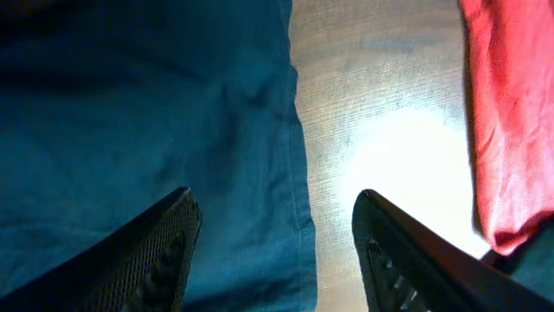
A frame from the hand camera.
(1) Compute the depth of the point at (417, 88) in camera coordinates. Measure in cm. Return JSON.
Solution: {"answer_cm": 20}
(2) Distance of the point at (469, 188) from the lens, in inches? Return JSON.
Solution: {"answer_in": 9}
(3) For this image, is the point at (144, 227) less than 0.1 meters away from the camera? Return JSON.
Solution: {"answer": true}
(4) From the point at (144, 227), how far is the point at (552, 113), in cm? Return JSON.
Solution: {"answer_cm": 27}
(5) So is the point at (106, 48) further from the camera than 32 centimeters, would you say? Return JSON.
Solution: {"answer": false}
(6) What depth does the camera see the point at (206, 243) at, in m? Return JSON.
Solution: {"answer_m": 0.23}
